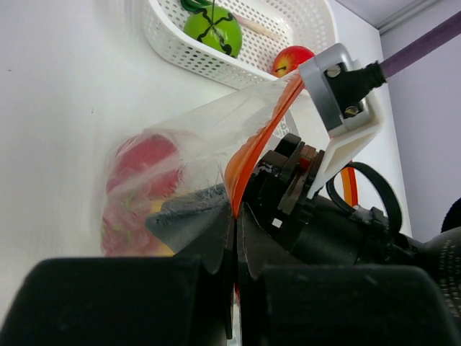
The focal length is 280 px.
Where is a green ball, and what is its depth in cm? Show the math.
Pixel: (220, 32)
Edges: (190, 15), (241, 39)
Span in pixels = sqrt((241 - 190)^2 + (39 - 15)^2) = 56 px
Actual span: about 7.3 cm
Depth = focal length * actual span / span in pixels = 280 * 7.3 / 56 = 36.5 cm
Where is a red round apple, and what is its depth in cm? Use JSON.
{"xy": [293, 55], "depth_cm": 46.5}
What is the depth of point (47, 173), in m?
0.295
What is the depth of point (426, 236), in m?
0.719
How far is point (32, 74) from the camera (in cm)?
30.4
